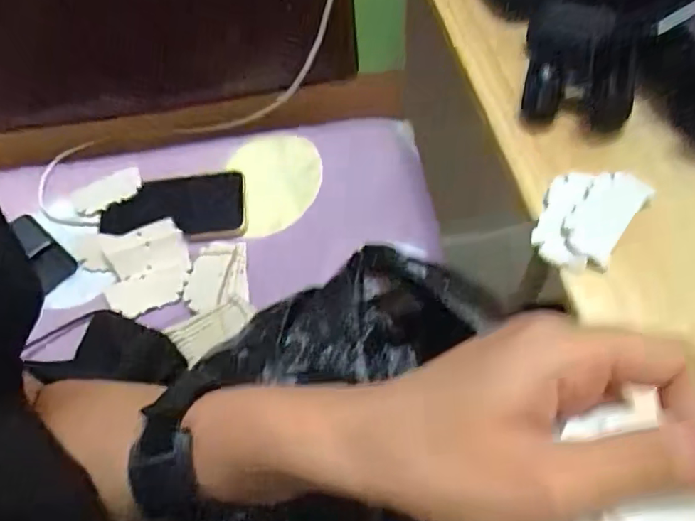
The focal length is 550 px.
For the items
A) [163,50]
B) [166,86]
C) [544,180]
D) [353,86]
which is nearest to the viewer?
[544,180]

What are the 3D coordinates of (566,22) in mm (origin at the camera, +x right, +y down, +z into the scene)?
(160, -174, 402)

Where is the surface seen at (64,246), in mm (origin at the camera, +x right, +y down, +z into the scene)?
(-273, -13, 533)

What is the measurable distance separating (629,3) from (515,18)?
0.282 ft

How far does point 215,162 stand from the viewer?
581 mm

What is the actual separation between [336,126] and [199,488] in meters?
0.45

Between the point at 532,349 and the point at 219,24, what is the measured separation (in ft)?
1.36

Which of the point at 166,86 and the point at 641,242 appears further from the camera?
the point at 166,86

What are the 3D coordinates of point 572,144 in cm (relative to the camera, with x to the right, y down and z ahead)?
(15.4, -7.9, 37.6)

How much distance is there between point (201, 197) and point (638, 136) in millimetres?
393

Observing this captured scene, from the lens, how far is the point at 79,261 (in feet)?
1.76

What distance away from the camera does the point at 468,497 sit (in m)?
0.15

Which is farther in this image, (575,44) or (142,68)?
(142,68)

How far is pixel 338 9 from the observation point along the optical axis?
20.16 inches

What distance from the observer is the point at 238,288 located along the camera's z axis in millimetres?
515

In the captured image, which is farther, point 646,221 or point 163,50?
point 163,50

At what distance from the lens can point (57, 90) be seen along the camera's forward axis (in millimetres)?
532

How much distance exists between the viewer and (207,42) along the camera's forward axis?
49.8 cm

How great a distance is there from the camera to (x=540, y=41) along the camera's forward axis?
416 mm

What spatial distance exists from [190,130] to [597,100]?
16.41 inches

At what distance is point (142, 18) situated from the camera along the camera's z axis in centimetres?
45.1

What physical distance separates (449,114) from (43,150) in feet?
1.41

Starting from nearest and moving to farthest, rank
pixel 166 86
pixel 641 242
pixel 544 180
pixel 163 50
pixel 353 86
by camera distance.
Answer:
pixel 641 242 → pixel 544 180 → pixel 163 50 → pixel 166 86 → pixel 353 86
